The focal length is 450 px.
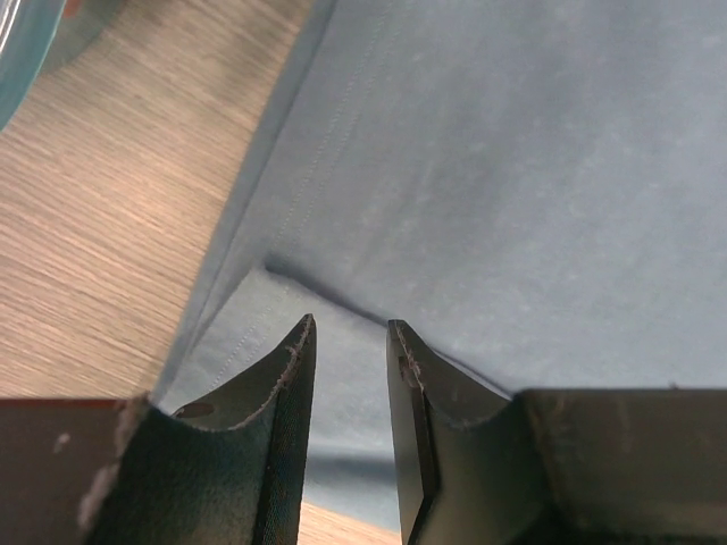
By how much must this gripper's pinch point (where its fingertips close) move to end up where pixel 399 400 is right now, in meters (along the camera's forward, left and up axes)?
(-0.048, -0.011, -0.010)

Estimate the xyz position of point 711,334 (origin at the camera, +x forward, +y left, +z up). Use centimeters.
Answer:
(19.6, -15.4, -2.6)

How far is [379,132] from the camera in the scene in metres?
0.16

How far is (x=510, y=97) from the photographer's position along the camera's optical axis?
15.9cm

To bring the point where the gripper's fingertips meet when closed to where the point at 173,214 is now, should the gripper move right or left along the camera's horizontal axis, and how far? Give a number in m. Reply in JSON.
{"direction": "left", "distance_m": 0.072}

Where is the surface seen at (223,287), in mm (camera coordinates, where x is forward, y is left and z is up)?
(185, 59, -5)

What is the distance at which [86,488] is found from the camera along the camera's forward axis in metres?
0.03

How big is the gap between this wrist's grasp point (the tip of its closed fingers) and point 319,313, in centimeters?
4.4

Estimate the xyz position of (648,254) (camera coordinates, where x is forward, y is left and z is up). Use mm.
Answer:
(182, -117, 8)

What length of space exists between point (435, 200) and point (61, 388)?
188mm

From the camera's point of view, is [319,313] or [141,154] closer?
[141,154]

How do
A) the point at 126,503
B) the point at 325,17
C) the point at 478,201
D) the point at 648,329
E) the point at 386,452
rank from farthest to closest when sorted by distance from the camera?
the point at 386,452, the point at 648,329, the point at 478,201, the point at 325,17, the point at 126,503

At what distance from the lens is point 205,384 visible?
0.665ft

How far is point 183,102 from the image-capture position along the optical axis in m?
0.16

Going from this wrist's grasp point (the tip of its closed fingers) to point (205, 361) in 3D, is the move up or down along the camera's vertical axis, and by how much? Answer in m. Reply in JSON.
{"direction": "down", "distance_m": 0.020}

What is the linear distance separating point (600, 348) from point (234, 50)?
0.19 metres

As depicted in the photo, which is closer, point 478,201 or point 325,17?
point 325,17

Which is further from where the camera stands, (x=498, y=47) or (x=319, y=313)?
(x=319, y=313)

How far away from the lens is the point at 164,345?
195 mm

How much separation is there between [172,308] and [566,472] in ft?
0.60

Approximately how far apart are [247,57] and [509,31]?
0.09m

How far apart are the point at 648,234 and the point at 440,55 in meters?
0.11

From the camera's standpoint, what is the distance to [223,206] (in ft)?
0.57

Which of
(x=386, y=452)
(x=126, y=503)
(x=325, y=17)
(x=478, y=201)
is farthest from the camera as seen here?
(x=386, y=452)

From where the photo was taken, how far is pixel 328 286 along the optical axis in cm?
18.6

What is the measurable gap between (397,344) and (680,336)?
15.3 cm

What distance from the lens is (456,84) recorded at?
0.517 feet
